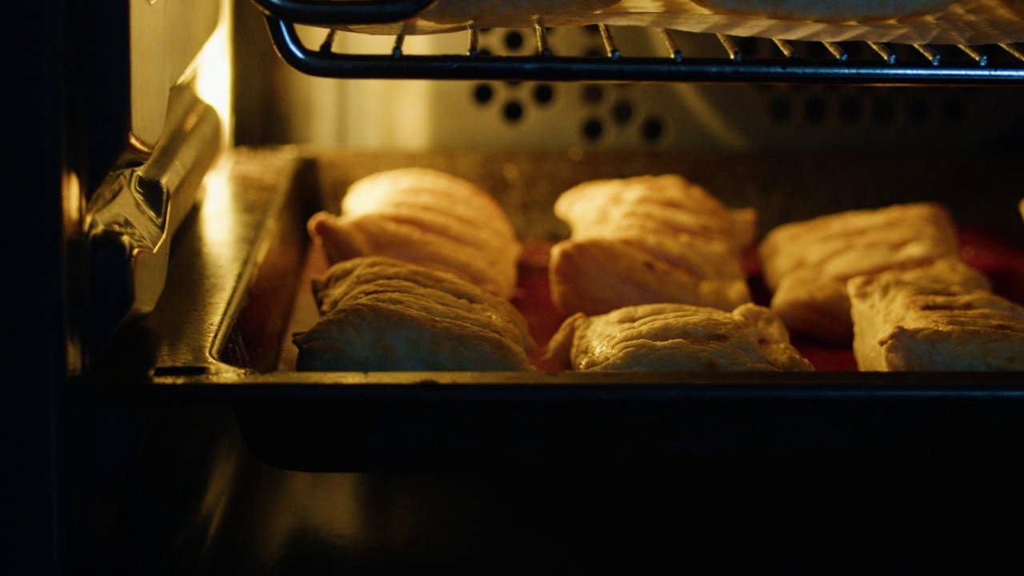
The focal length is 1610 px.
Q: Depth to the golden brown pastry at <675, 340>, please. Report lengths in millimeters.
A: Around 596 millimetres.
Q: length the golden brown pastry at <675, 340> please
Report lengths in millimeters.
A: Somewhere around 90 millimetres.
